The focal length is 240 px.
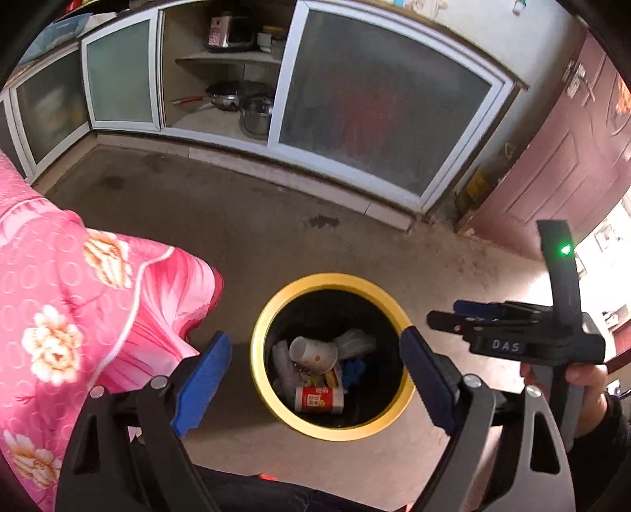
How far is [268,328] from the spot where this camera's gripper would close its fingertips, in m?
0.237

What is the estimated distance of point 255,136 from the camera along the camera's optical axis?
0.813 meters

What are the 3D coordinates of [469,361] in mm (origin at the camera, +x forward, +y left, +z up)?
(688, -547, -332)

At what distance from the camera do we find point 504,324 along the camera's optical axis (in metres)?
0.132

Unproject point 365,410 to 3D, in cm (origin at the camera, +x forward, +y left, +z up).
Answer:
(39.2, -9.4, -26.8)

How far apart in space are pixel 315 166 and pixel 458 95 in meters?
0.528

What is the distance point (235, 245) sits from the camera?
0.724 meters

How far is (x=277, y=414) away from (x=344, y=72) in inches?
31.18

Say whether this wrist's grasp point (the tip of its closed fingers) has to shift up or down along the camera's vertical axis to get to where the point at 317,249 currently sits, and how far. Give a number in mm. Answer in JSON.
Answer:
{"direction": "up", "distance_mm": 95}

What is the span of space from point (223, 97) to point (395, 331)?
116.1cm

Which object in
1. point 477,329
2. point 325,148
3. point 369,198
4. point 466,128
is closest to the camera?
point 477,329

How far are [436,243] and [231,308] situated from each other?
84.9cm

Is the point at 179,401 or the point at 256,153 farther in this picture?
the point at 256,153

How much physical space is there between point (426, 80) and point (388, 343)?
67.7 centimetres

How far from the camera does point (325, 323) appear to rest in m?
0.511

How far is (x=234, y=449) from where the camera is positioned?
1.409ft

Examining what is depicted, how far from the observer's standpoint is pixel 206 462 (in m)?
0.389

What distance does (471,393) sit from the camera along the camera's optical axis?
6.3 cm

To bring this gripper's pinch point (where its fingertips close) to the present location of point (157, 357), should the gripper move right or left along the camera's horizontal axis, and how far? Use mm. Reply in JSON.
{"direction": "left", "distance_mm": 128}

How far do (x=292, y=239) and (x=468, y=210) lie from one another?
2.800ft

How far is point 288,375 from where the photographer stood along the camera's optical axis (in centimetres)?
46.4

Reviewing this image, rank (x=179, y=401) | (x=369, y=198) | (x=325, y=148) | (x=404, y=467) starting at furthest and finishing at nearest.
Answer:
(x=369, y=198) → (x=325, y=148) → (x=404, y=467) → (x=179, y=401)

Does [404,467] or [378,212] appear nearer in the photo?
[404,467]

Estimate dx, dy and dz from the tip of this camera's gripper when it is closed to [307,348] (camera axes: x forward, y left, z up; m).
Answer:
(0.353, 0.015, -0.133)

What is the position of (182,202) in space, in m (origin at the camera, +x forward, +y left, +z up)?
(0.763, 0.479, 0.237)

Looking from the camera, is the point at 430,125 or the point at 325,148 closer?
the point at 430,125

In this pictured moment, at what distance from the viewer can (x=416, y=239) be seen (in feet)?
3.059
